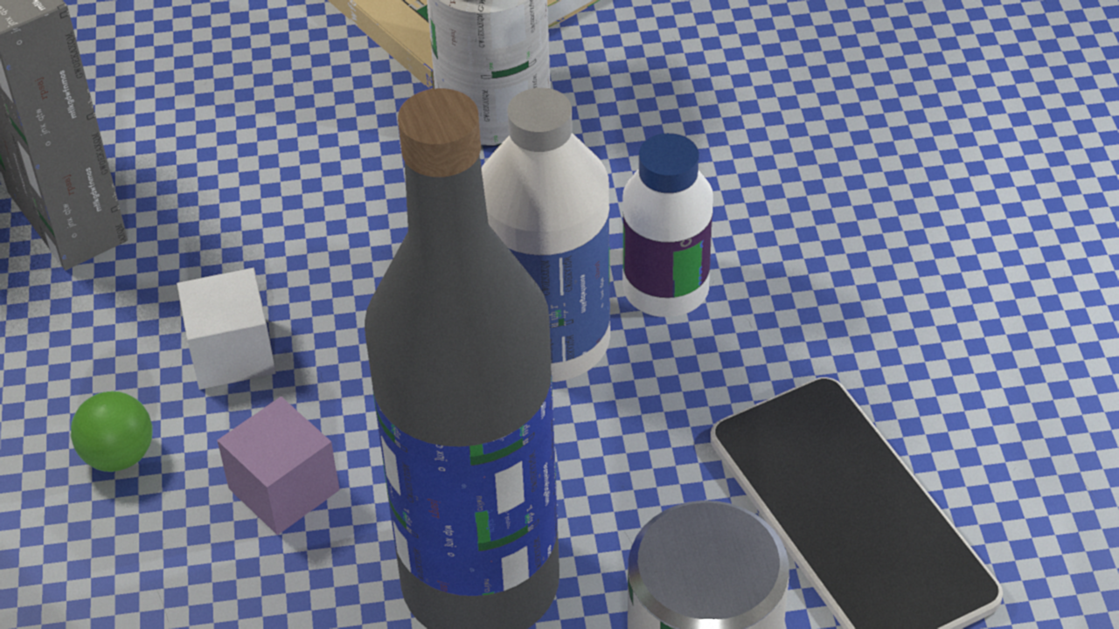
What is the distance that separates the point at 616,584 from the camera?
100.5 centimetres

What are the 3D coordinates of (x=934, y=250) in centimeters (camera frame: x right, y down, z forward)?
(20.2, -3.5, 114.2)

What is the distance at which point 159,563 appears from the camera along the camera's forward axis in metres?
1.019

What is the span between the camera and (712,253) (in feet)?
3.754

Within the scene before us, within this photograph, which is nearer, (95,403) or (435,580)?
(435,580)

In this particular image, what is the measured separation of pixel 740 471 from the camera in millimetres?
1038

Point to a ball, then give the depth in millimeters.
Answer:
[111, 431], 1028 millimeters

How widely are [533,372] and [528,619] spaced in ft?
0.558

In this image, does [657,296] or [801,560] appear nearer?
[801,560]

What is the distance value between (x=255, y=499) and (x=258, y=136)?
0.886 feet

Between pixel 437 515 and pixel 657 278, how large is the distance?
0.233 m

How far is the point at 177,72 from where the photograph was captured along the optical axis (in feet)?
4.102

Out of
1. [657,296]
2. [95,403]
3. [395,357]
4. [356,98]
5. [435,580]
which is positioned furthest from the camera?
[356,98]

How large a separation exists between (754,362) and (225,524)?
281mm

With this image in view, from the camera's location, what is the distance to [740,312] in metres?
1.116

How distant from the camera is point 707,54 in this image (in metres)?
1.249

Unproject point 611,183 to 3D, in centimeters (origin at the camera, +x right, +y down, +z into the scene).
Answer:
(2.9, -7.3, 118.1)

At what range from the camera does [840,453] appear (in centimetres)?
104.3
